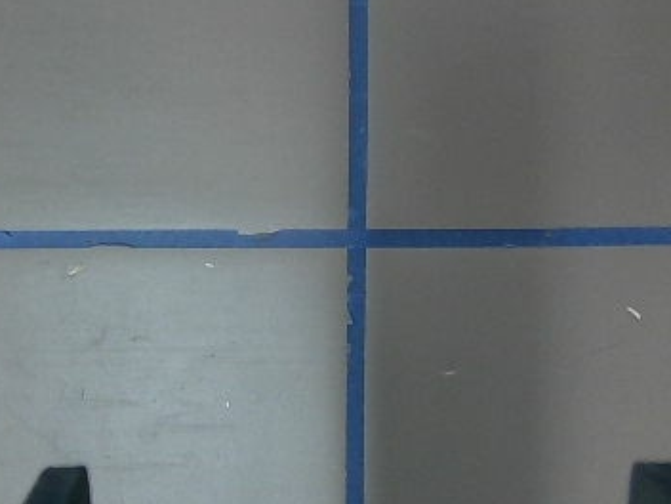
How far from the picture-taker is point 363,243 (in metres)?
0.477

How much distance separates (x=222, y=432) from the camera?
49.1cm

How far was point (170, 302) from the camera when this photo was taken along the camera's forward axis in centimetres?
48.1

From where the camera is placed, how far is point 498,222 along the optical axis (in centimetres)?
47.6

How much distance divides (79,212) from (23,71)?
0.079 metres

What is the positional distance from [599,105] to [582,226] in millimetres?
63

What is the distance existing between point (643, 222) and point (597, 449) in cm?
12.6

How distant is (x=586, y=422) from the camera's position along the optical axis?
19.33 inches

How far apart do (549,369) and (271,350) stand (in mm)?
151

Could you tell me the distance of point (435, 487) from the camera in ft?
1.626

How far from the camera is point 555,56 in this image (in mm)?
465

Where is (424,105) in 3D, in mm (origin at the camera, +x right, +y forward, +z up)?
(46, 467, 76)

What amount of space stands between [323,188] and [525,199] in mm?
106

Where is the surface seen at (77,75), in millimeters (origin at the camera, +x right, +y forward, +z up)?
(-136, 464, 93)

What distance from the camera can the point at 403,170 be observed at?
0.472 m

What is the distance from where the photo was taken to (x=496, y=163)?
0.472 meters

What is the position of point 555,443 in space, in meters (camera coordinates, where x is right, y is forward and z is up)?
(0.120, 0.493, -0.105)

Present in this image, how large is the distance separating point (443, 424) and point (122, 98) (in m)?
0.246
